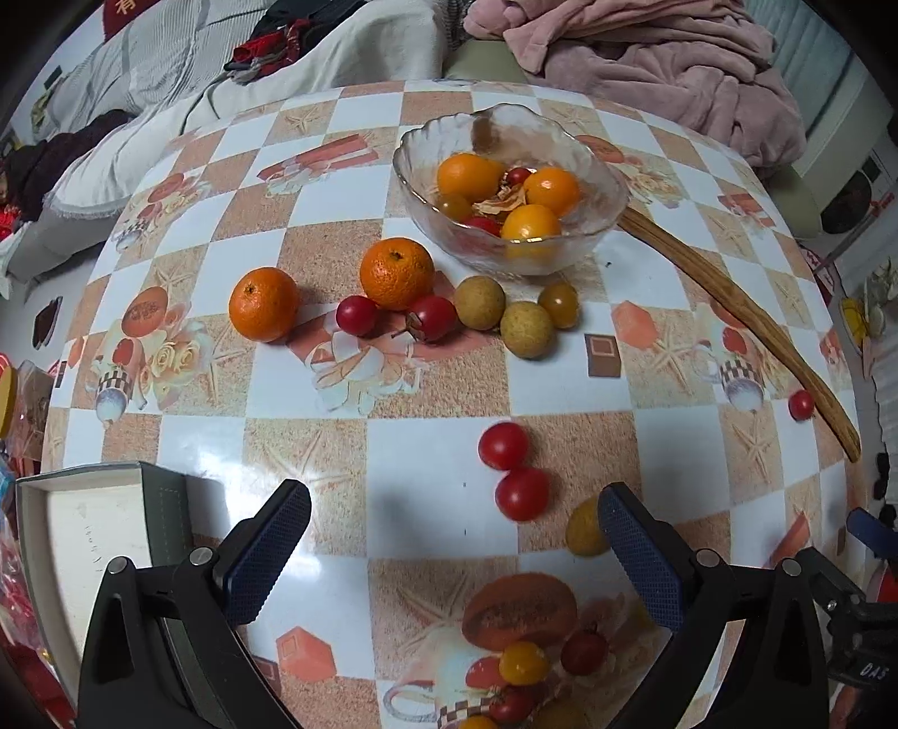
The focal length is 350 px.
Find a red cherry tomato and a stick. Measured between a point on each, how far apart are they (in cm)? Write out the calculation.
Red cherry tomato: at (503, 444), depth ≈ 13.8 cm
Stick: at (734, 299), depth ≈ 18.2 cm
Gap across the image ≈ 20.1 cm
Depth gap = 18.2 − 13.8 = 4.4 cm
Distance = √(gap across the image² + depth gap²) = √(20.1² + 4.4²) = 20.6 cm
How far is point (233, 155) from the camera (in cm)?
23.1
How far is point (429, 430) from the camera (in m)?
0.156
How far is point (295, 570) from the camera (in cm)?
13.1
